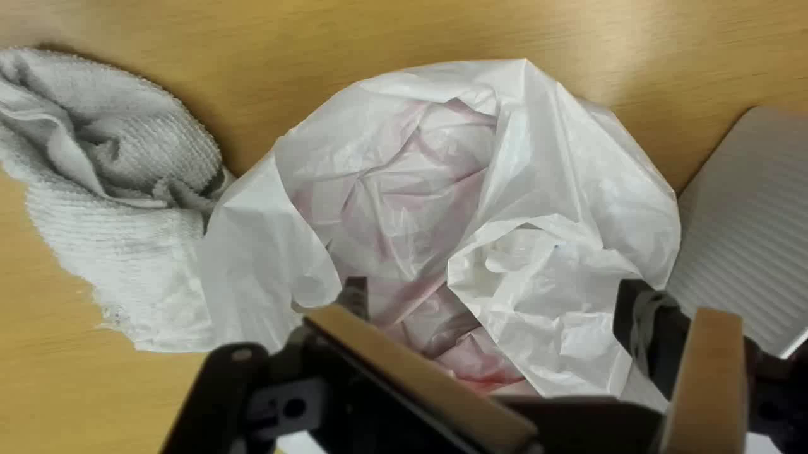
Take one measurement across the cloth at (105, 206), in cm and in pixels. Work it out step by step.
Actual span ≈ 18.3 cm
Endpoints: (95, 301), (120, 70)
Span in the image = √((120 - 95)² + (301 - 70)²) = 232 px
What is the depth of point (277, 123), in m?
0.344
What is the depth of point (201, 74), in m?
0.326
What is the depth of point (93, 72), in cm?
31.3
